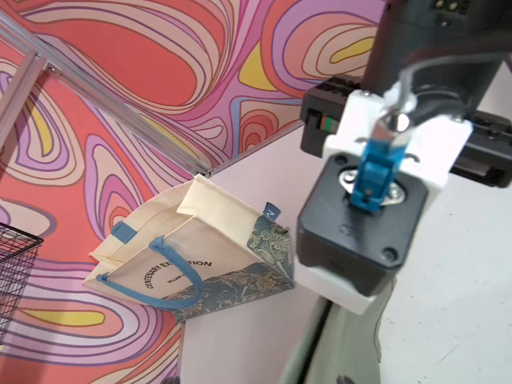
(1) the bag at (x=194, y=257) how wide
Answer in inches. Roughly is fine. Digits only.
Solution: 15
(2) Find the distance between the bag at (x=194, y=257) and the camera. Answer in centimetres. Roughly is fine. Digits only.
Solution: 48
